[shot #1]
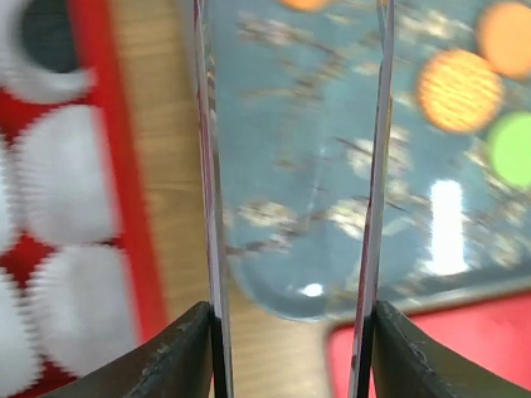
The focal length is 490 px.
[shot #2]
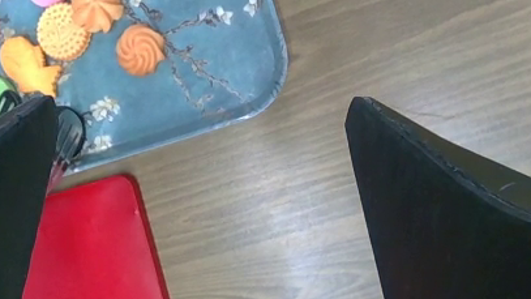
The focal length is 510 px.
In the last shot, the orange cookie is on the left.
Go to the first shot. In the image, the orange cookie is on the right.
